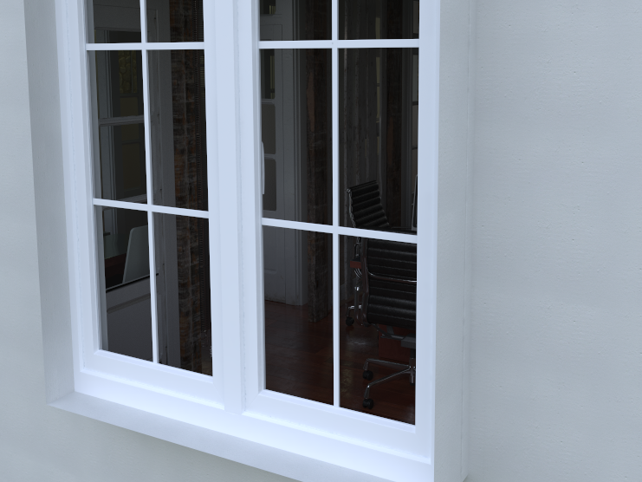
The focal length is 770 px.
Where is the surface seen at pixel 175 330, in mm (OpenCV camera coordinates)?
(-838, 512, 4568)

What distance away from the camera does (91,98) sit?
285 centimetres

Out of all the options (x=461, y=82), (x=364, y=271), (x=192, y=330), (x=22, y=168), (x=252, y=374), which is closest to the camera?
(x=461, y=82)

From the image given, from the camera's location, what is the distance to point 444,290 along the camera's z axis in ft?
6.66

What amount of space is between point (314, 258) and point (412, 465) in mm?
3410

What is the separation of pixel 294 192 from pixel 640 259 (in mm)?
4134

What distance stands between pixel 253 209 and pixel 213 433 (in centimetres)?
78

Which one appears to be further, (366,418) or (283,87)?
(283,87)

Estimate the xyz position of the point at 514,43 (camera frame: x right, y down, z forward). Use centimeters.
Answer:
(52, -53, 200)

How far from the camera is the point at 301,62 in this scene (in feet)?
18.8

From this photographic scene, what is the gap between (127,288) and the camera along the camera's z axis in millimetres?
4209

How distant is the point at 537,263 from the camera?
6.87 feet

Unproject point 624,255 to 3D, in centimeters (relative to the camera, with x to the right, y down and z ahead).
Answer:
(79, 4, 197)

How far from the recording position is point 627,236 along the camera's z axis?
1.95 metres

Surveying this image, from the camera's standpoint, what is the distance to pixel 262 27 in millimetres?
5795

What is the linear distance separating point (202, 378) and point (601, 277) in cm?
136

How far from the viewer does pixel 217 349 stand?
2.60 m

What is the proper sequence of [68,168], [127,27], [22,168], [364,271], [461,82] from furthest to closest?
1. [364,271]
2. [127,27]
3. [22,168]
4. [68,168]
5. [461,82]

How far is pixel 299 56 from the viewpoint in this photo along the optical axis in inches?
224

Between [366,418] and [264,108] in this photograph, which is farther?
[264,108]

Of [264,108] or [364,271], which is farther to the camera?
[264,108]

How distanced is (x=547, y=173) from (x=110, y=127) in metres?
2.60

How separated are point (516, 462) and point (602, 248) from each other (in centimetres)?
69
